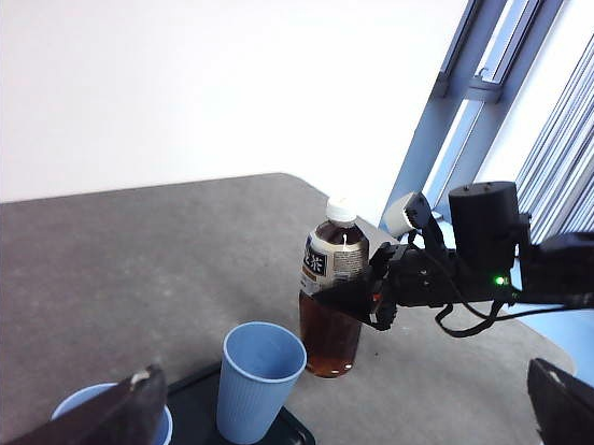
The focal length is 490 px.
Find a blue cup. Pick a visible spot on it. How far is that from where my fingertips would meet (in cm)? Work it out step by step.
Where the fingertips would meet: at (352, 376), depth ≈ 12.3 cm
Blue cup: at (265, 355), depth ≈ 52.9 cm
Forward = object depth - fingertip depth = 52.9 - 12.3 = 40.6 cm
Right of the fingertips ≈ -9.1 cm
Down from the fingertips ≈ 7.5 cm
Distance = sqrt(forward^2 + right^2 + down^2) = sqrt(40.6^2 + (-9.1)^2 + 7.5^2) = 42.3 cm
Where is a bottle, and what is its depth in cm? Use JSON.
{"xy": [336, 252], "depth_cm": 52.0}
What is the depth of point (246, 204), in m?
1.013
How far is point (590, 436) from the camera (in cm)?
9.4
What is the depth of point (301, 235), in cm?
97.9
